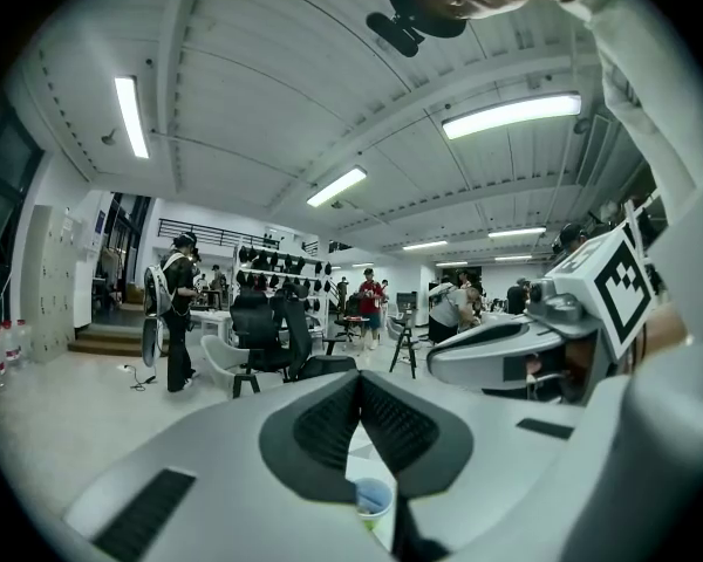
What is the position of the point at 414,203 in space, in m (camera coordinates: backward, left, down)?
(-3.082, -1.178, -1.480)

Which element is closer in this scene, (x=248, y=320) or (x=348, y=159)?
(x=248, y=320)

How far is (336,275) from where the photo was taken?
4.951 metres

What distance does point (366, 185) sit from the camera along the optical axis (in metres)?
2.671

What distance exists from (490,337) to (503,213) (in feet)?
13.955

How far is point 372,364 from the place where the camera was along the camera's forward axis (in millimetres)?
2642

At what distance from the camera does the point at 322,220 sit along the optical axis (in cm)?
412.8

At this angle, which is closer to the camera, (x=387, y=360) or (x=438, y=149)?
(x=438, y=149)

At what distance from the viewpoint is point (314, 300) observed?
3755 millimetres

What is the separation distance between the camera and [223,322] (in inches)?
66.01

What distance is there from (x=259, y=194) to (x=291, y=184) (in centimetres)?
80.9

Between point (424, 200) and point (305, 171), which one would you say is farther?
point (424, 200)

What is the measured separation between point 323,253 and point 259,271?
68.04 inches

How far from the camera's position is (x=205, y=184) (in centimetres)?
242.0

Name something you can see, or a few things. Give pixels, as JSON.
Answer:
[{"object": "cup", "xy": [373, 499]}]

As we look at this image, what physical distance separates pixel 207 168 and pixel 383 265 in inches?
176.41

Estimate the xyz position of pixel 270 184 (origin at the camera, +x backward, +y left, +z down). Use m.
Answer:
(-2.649, 1.382, -1.642)

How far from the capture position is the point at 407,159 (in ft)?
6.563
